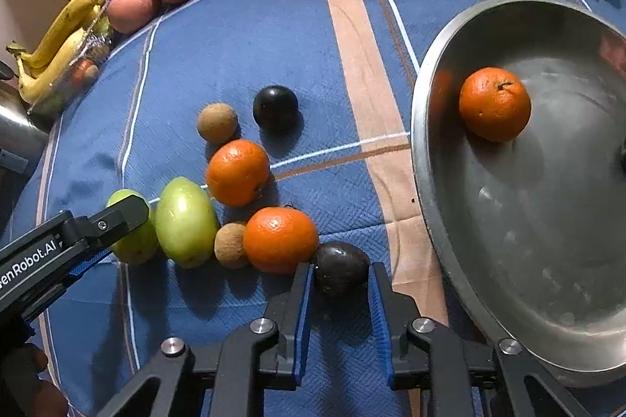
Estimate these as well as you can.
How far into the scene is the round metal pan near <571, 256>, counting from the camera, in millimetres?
119
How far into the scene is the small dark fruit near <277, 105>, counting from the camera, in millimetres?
154
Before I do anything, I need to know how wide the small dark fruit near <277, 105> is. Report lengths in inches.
1.0
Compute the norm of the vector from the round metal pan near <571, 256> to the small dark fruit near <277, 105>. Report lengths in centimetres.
18.7
